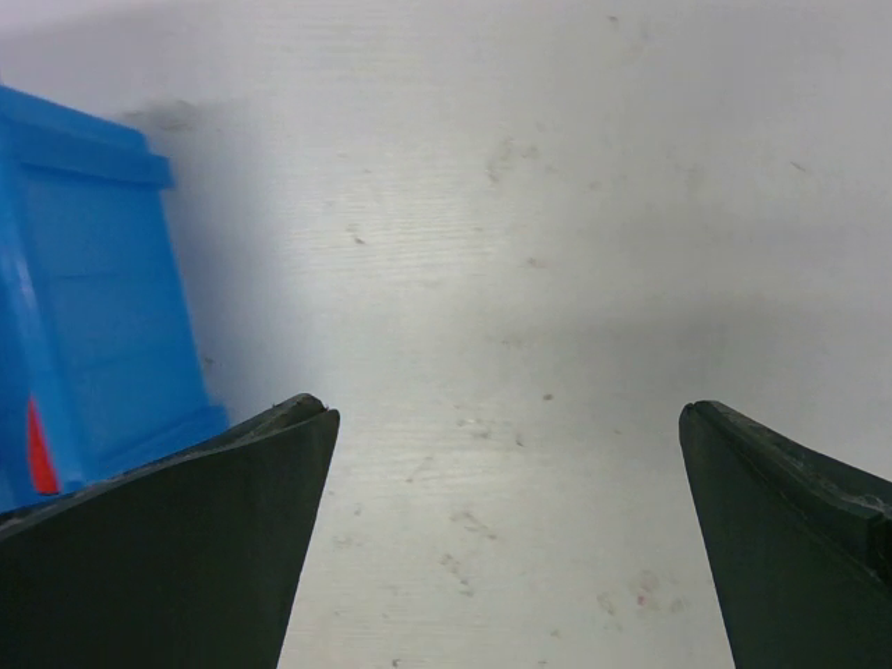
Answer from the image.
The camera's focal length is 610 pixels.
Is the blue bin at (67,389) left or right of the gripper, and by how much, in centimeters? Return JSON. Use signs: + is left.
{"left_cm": 17.1}
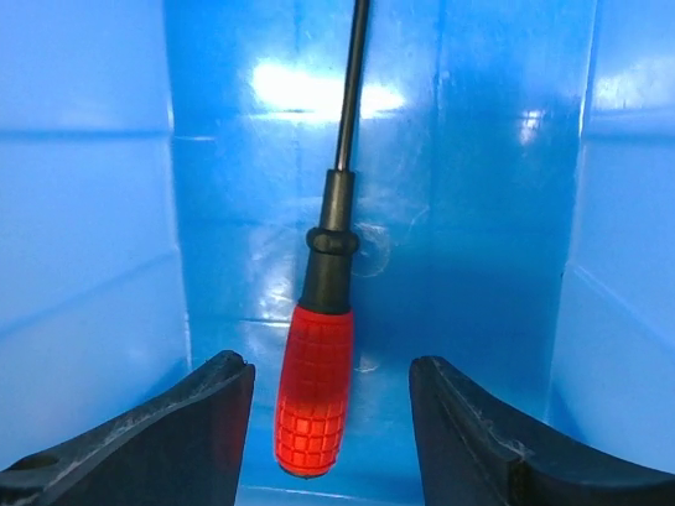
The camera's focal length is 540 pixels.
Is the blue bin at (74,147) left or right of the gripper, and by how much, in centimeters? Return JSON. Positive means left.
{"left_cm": 5.9}
